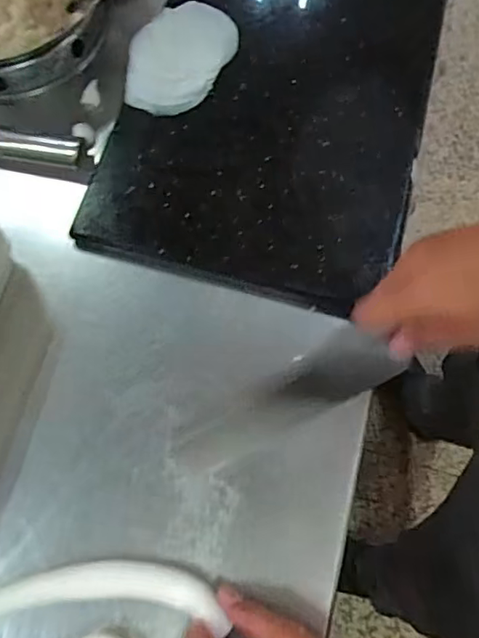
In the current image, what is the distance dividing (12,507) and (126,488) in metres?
0.10

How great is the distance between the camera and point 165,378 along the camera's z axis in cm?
52.0

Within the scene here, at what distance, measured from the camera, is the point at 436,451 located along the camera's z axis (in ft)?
4.36

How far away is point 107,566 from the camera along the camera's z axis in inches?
18.14

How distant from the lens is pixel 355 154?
57.3cm

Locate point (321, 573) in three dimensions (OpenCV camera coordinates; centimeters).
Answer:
(6.3, 19.8, 46.8)

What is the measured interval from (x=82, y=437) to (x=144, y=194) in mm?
240

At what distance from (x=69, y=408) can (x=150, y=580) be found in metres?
0.16

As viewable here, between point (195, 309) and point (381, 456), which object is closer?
point (195, 309)

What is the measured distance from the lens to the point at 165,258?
53.8 cm

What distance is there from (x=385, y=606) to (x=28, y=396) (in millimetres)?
891

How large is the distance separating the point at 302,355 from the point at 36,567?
28.1 centimetres

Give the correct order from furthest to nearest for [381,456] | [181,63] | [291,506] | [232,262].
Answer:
1. [381,456]
2. [181,63]
3. [232,262]
4. [291,506]

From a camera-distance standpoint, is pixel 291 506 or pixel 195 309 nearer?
pixel 291 506

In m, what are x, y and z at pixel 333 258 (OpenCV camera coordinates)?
(0.087, -0.057, 0.536)

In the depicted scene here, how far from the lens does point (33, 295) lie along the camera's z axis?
550mm

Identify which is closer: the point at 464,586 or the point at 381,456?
the point at 464,586

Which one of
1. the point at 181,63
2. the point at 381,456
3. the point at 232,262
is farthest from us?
the point at 381,456

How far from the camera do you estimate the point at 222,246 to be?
1.775 ft

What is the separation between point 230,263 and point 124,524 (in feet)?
0.81

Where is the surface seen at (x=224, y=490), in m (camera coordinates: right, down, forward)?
(-0.013, 0.144, 0.493)

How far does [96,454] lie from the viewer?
49.4 cm

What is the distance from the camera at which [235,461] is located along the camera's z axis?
19.64 inches
